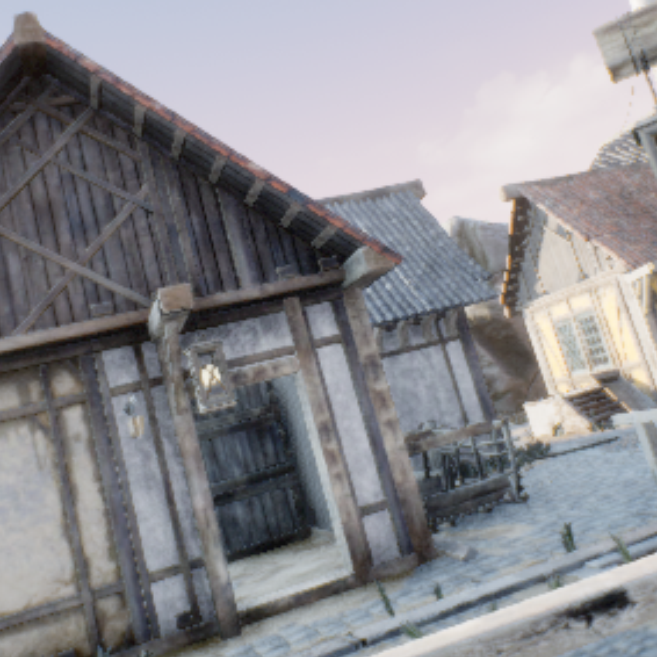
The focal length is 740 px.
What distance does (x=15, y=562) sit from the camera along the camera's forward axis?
266 inches

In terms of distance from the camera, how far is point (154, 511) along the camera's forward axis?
7.20 m

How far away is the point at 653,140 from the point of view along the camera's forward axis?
3056 millimetres

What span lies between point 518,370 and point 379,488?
671 inches

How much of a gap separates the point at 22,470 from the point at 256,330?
8.64 feet

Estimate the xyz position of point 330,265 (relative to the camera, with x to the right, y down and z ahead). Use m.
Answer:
(0.01, -0.68, 7.85)

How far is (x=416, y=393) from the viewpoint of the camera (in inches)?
551

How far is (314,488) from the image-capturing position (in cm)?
1091

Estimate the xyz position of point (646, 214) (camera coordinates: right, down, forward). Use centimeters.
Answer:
(739, -272, 1771)

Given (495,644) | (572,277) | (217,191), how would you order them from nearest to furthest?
1. (495,644)
2. (217,191)
3. (572,277)

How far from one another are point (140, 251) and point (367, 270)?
2286mm

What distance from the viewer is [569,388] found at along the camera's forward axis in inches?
746

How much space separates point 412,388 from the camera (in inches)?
550

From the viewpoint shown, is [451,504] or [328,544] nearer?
[451,504]

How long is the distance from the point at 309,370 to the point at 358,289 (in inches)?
43.1

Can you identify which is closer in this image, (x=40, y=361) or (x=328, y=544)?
(x=40, y=361)

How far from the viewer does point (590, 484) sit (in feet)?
32.6

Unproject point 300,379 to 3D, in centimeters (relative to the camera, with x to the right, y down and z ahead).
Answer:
(-32, 51, 790)

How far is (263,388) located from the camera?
38.9 ft

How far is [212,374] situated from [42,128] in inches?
132

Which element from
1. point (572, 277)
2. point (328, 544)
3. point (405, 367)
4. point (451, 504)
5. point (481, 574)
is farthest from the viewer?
point (572, 277)

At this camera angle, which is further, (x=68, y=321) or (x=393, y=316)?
(x=393, y=316)

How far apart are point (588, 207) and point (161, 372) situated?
13.4 m
